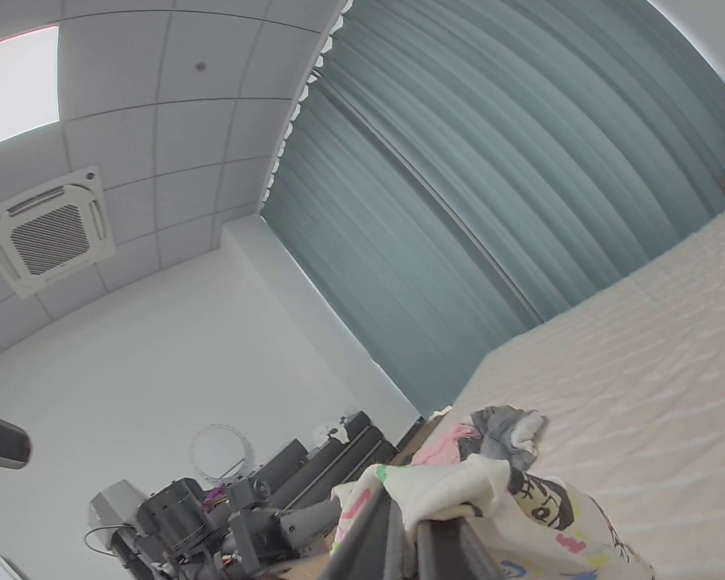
**Question:** Which object lies further away from the lens, the spot at (181, 334) or the spot at (530, 133)?
**Answer:** spot at (181, 334)

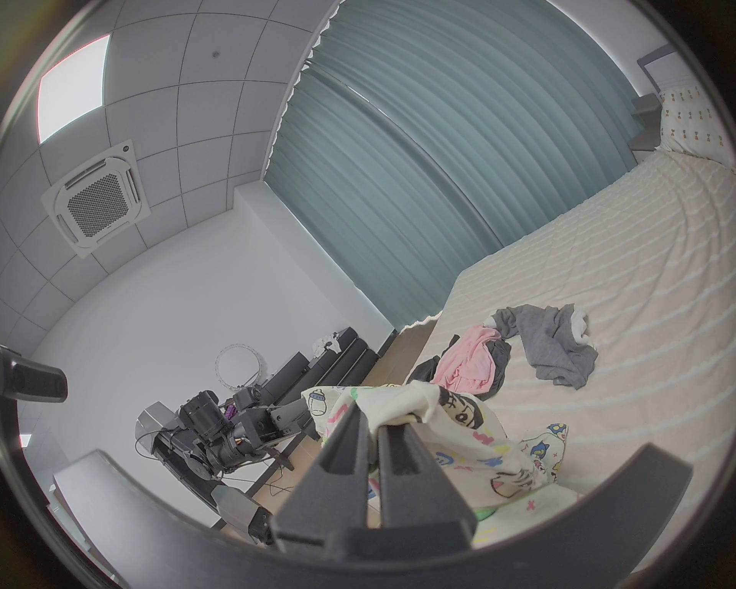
**Question:** Which object lies further away from the lens, the spot at (331, 114) or the spot at (307, 317)?
**Answer:** spot at (307, 317)

